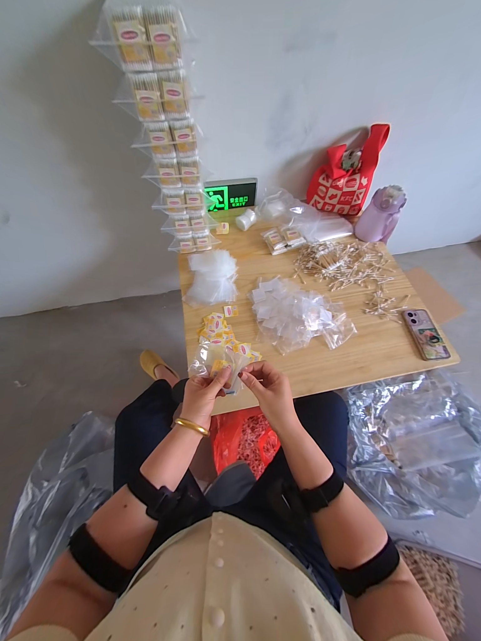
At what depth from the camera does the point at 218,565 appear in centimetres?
21.7

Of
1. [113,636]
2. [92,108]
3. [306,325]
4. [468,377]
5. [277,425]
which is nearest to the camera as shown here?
[113,636]

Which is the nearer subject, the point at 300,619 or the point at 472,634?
the point at 300,619

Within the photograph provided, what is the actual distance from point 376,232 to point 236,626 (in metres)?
0.975

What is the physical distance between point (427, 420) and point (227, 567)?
1067mm

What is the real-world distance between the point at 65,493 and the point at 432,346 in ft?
4.420

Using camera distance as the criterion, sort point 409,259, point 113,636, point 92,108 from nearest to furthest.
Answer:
point 113,636
point 92,108
point 409,259

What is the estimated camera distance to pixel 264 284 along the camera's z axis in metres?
0.738

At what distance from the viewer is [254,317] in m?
0.685

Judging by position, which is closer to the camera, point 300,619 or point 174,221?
point 300,619

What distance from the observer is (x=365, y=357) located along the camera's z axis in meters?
0.629

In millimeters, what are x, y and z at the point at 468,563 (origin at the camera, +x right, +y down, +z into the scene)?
(744, 792, 714)

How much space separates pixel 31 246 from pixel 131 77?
4.196 ft

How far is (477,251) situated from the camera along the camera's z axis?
1585 millimetres

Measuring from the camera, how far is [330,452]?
534mm

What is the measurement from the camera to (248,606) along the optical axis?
0.186 metres

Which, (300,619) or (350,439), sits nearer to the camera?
(300,619)

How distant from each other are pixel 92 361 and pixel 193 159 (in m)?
1.057

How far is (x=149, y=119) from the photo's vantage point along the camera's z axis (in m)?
0.483

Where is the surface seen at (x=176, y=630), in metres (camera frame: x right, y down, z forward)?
(-0.050, 0.241, 0.170)

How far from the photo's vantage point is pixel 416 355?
2.072ft

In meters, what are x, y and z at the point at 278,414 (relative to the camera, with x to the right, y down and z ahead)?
(0.062, 0.152, 0.354)

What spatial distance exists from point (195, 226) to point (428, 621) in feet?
2.869
